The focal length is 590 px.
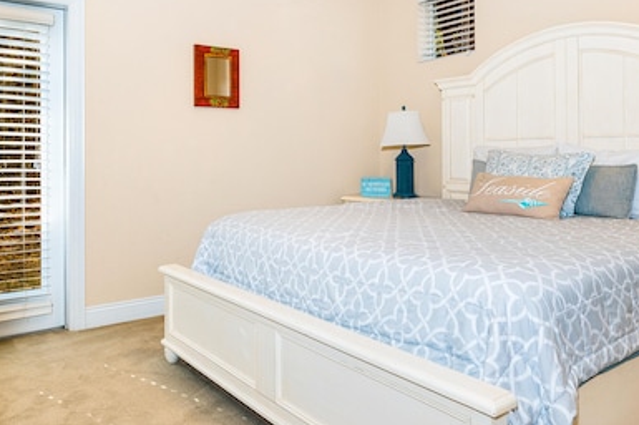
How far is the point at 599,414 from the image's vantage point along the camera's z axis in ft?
5.16

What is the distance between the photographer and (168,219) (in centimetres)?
391

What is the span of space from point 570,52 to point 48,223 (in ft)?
10.3

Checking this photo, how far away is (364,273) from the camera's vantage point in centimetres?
179

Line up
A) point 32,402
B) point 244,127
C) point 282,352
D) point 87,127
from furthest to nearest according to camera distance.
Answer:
point 244,127, point 87,127, point 32,402, point 282,352

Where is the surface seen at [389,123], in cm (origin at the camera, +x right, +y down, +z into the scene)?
(50, -62, 423)

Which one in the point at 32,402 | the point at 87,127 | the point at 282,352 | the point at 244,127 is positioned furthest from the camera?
the point at 244,127

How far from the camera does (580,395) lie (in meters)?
1.49

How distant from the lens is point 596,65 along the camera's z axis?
3.19 metres

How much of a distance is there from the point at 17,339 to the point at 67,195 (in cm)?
87

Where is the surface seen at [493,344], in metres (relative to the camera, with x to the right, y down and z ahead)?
(0.42, 0.32, 1.38)

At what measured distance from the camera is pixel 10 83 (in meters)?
3.40

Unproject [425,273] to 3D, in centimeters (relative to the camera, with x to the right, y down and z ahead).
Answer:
(29, 17, 161)

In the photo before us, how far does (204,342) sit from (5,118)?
1838 mm

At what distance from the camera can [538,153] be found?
3196mm

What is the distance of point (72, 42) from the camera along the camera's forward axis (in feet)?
11.6

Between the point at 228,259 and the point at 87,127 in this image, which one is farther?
the point at 87,127

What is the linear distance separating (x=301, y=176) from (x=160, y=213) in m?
1.13

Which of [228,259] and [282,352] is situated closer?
[282,352]

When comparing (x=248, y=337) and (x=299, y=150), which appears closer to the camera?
(x=248, y=337)

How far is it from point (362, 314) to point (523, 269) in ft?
1.66

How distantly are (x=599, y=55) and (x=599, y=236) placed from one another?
154 centimetres

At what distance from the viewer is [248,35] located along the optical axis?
423cm
